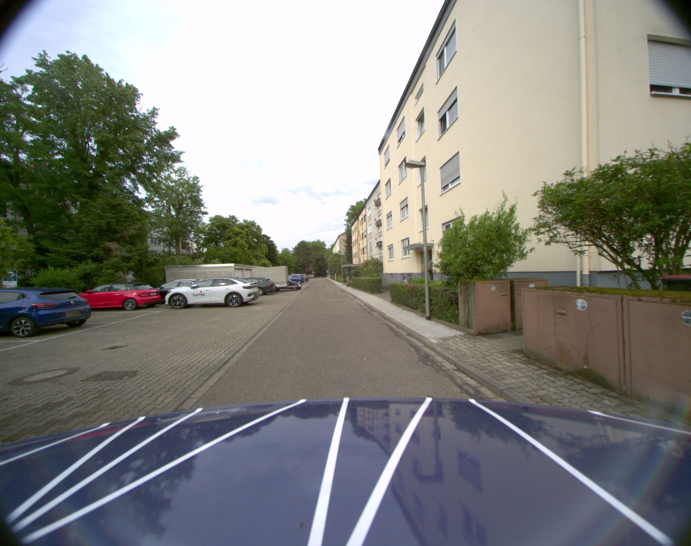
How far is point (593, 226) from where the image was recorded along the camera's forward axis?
293 centimetres

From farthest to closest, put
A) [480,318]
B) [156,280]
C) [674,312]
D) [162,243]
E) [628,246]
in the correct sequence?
[162,243] → [156,280] → [480,318] → [628,246] → [674,312]

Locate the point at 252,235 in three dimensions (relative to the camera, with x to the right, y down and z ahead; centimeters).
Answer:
(-1821, -731, 4809)

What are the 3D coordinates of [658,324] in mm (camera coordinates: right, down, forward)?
(2879, 474, 2220)

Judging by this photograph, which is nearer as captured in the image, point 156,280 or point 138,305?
point 138,305

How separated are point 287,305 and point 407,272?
866 centimetres

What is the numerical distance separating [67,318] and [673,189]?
43.8ft

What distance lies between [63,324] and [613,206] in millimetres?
12967

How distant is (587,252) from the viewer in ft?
10.1

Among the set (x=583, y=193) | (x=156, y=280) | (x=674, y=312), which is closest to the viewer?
(x=674, y=312)

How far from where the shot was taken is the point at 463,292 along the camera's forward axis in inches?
212

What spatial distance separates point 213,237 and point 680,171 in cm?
5191

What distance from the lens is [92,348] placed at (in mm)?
6528

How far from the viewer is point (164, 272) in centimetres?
2260

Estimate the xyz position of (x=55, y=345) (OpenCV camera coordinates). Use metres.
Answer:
(-8.00, 2.02, 6.79)

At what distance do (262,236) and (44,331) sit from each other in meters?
45.1

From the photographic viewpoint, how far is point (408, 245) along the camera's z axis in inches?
678

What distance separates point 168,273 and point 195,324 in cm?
1588

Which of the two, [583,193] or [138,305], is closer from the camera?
[583,193]

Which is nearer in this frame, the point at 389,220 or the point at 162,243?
the point at 389,220

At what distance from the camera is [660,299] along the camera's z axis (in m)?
2.84

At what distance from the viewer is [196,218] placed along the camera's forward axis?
42580 millimetres

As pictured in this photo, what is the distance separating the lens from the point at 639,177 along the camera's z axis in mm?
2618
